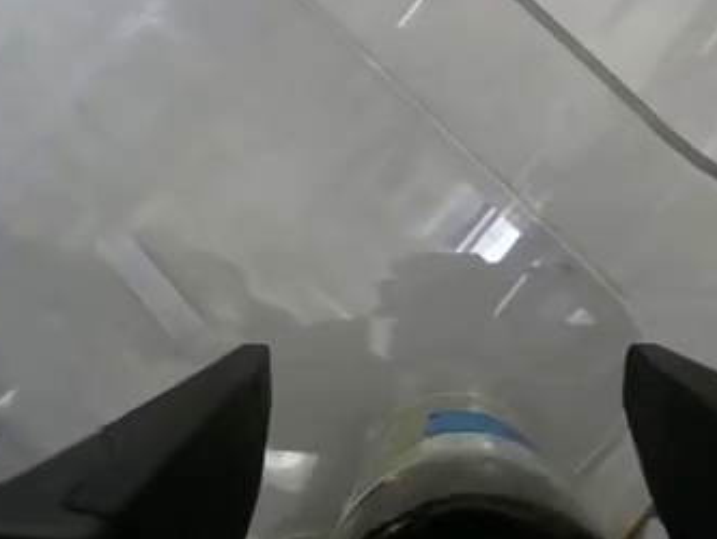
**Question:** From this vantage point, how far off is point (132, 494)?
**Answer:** approximately 6.4 cm

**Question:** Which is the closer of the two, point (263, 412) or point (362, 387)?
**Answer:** point (263, 412)

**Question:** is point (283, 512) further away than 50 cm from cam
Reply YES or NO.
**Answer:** NO

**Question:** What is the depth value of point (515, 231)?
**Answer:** approximately 19.4 cm

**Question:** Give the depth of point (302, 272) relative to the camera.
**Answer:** approximately 20.0 cm

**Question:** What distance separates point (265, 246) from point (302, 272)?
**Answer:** approximately 1.3 cm

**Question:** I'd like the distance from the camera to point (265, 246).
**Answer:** approximately 20.1 cm

